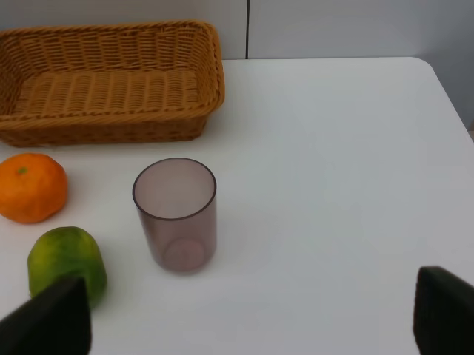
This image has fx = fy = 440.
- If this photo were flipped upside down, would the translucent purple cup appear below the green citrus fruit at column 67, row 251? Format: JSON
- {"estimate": "yes"}
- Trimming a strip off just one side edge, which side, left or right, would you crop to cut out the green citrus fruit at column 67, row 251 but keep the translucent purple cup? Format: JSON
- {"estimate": "left"}
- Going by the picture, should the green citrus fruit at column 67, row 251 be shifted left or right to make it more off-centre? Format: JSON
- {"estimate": "left"}
